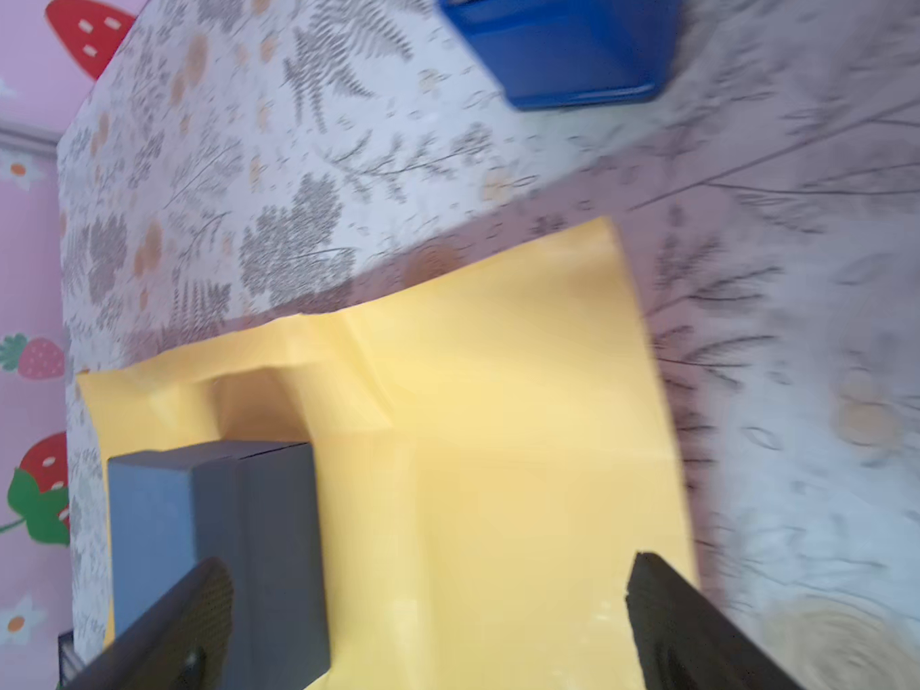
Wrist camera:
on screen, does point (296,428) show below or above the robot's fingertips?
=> Above.
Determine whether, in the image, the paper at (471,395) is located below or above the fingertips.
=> Above.
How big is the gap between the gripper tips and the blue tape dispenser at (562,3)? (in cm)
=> 13.7 cm.
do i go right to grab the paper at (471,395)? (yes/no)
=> Yes.
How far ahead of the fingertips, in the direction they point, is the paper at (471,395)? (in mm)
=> 107 mm.
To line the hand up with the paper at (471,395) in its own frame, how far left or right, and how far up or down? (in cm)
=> Right: 1.7 cm, down: 2.8 cm.
